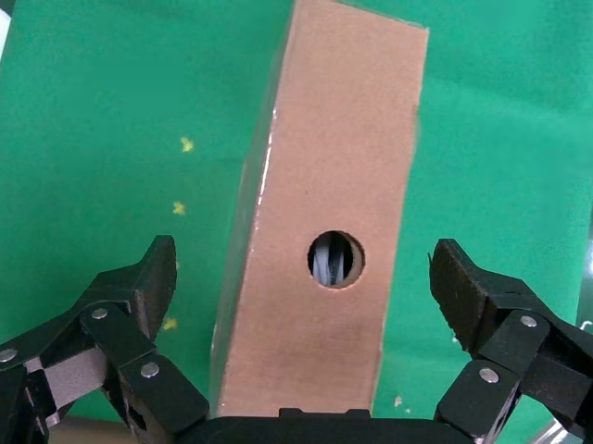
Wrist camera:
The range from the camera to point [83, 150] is 33 cm.
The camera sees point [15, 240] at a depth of 32 cm.
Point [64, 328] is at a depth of 10 cm.
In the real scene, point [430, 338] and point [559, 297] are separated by 14 cm, point to point.
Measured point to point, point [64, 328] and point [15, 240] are 29 cm apart.
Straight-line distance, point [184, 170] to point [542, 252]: 34 cm.
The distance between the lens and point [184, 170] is 34 cm.
